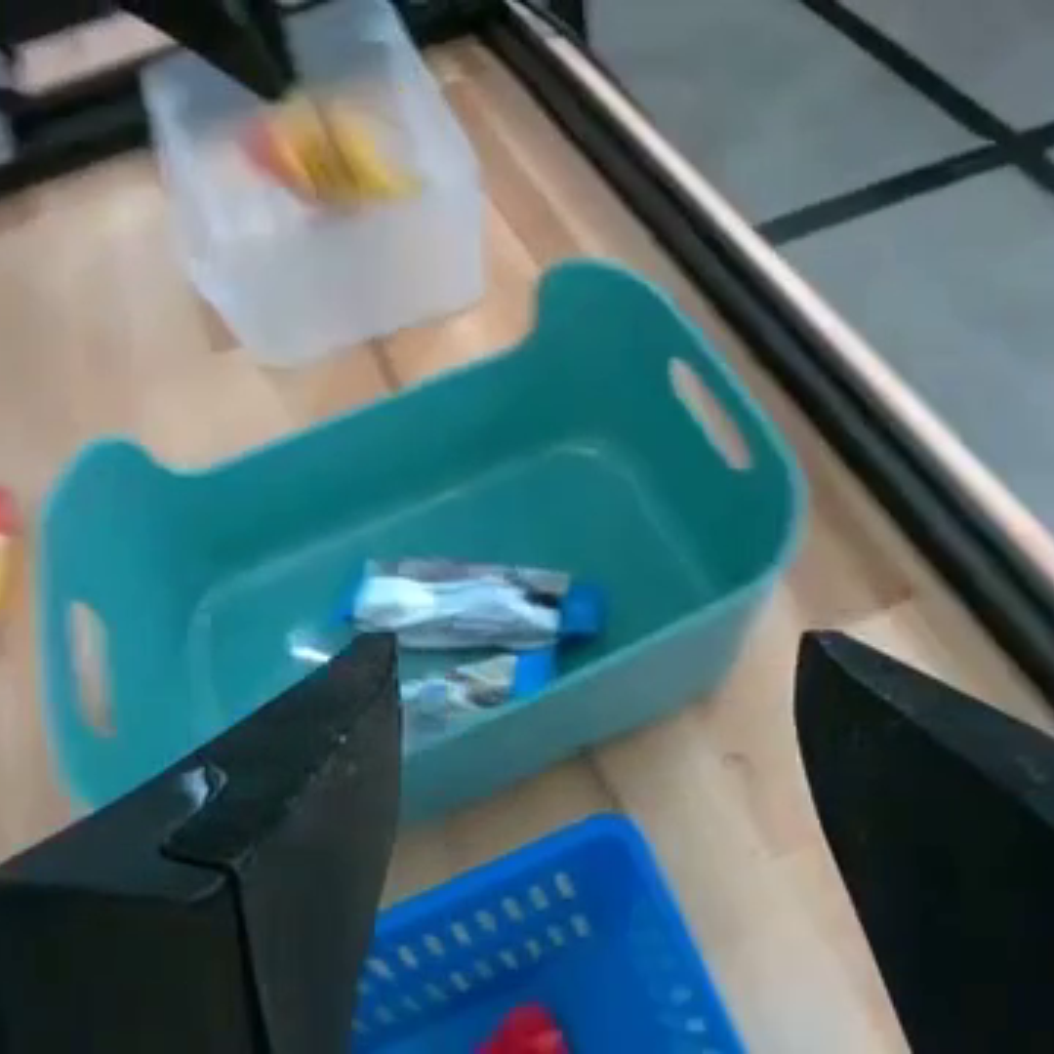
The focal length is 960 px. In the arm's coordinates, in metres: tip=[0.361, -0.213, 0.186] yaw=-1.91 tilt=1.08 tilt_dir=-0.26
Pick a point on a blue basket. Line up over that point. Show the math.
Blue basket: pixel (548, 932)
Spot straight below the gripper: (672, 1009)
Gap right in the image ≈ -0.030 m
Gap up in the image ≈ 0.025 m
Image right, in the arm's axes = (cos(yaw), sin(yaw)) = (cos(-1.91), sin(-1.91)) = (-0.333, -0.943)
Image up, in the arm's axes = (-sin(yaw), cos(yaw)) = (0.943, -0.333)
Move = gap right × image right + gap up × image up = -0.030 × (-0.333, -0.943) + 0.025 × (0.943, -0.333) = (0.034, 0.020) m
Goal = tip + move = (0.361, -0.213) + (0.034, 0.020) = (0.395, -0.193) m
Distance to move = √(0.034² + 0.020²) = 0.039 m
Lined up before the move (within 0.02 m)? 0.039 ≥ 0.02, so no
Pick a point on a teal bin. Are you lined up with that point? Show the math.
Teal bin: pixel (543, 464)
Spot straight below the gripper: (672, 1009)
Gap right in the image ≈ -0.031 m
Gap up in the image ≈ 0.197 m
Image right, in the arm's axes = (cos(yaw), sin(yaw)) = (cos(-1.91), sin(-1.91)) = (-0.333, -0.943)
Image up, in the arm's axes = (-sin(yaw), cos(yaw)) = (0.943, -0.333)
Move = gap right × image right + gap up × image up = -0.031 × (-0.333, -0.943) + 0.197 × (0.943, -0.333) = (0.196, -0.036) m
Goal = tip + move = (0.361, -0.213) + (0.196, -0.036) = (0.557, -0.249) m
Distance to move = √(0.196² + (-0.036)²) = 0.199 m
Lined up (within 0.02 m)? 0.199 ≥ 0.02, so no
